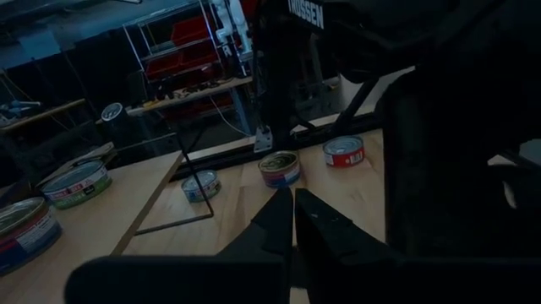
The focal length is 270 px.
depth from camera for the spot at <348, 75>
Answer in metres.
about 0.190 metres

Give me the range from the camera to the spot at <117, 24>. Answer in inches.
about 139.4 inches

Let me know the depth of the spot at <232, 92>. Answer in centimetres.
about 289.8 centimetres

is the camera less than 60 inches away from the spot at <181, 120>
no

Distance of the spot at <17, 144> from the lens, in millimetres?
about 2853 millimetres

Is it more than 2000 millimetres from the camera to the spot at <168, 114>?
yes

